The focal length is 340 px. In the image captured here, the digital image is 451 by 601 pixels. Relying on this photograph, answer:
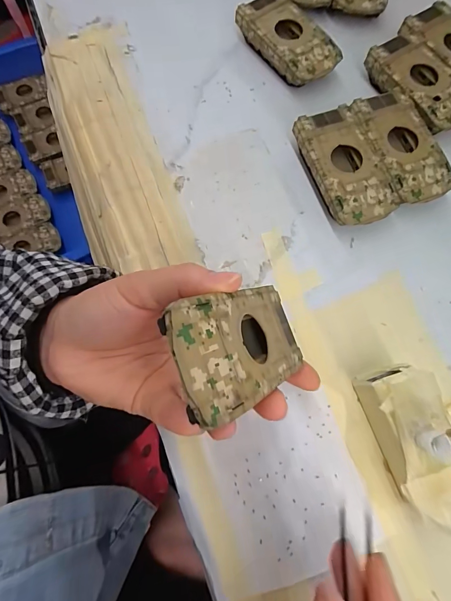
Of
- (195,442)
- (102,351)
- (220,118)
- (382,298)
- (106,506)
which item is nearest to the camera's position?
(102,351)

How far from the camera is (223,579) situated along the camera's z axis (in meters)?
0.217

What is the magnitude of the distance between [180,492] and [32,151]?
1.734ft

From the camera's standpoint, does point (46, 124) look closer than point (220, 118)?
No

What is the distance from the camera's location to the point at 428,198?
0.255m

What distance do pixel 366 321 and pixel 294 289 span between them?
57mm

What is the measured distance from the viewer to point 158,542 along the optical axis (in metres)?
0.441

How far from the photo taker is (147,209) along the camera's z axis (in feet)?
0.864

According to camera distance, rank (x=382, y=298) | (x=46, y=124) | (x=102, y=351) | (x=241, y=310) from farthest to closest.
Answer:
(x=46, y=124) > (x=382, y=298) > (x=102, y=351) > (x=241, y=310)

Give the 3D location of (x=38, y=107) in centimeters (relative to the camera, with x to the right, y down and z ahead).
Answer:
(-30.1, -31.3, 53.3)

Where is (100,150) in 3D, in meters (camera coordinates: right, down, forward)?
(-0.102, -0.123, 0.271)

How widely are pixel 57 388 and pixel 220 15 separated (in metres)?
0.654

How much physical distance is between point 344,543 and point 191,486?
3.70 inches

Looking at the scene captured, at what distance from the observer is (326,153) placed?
25.5cm

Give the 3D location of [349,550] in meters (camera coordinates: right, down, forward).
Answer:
(0.060, 0.118, 0.175)

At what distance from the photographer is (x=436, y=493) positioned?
198mm

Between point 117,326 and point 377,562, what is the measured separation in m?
0.162

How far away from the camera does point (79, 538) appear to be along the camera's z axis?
270 millimetres

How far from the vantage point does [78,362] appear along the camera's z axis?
191 mm

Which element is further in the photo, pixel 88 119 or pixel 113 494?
pixel 113 494

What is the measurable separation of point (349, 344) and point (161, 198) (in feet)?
0.591

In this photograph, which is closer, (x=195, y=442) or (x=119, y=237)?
(x=195, y=442)

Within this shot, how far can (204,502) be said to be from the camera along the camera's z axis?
0.226 meters
